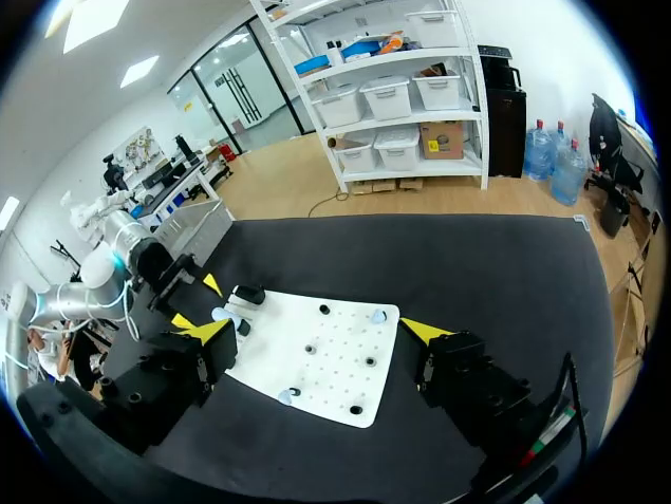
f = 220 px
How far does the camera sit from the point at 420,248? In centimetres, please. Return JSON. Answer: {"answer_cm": 32.5}
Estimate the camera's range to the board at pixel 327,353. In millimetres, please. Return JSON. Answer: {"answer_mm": 263}
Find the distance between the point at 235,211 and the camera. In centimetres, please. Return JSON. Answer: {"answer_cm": 235.4}
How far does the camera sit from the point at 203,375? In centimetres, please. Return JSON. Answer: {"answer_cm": 6.5}
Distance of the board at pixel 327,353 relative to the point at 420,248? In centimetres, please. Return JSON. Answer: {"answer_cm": 20.2}
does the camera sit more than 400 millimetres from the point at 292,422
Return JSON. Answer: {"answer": false}
